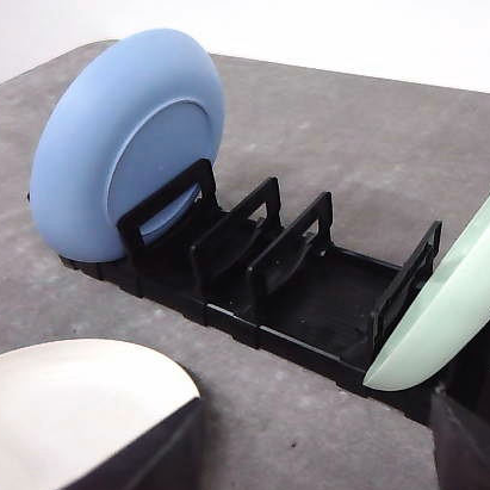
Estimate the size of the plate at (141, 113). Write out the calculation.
Actual size ≈ 18.1 cm
Edges: (39, 231), (206, 52)
Size in pixels = sqrt((206 - 39)^2 + (231 - 52)^2) = 245 px
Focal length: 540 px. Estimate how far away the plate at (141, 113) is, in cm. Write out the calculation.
Distance from the camera = focal length * actual size / size in pixels = 540 * 18.1 / 245 = 39.9 cm
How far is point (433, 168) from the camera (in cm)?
57.2
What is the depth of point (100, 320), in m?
0.447
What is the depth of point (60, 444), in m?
0.362
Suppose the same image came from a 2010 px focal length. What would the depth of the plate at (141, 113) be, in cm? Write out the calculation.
Distance from the camera = focal length * actual size / size in pixels = 2010 * 18.1 / 245 = 148.5 cm
